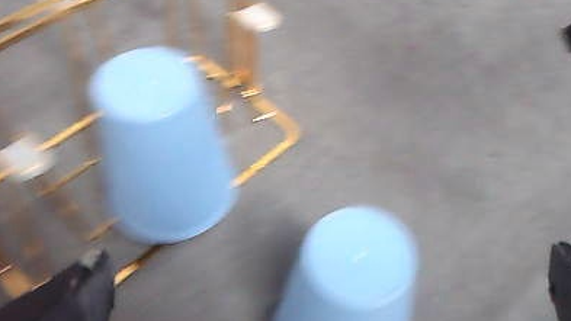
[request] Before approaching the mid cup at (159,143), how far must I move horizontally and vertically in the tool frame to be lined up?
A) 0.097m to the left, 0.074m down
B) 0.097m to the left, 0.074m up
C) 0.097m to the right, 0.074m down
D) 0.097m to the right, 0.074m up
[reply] A) 0.097m to the left, 0.074m down
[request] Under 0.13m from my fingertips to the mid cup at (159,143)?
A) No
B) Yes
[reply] A) No
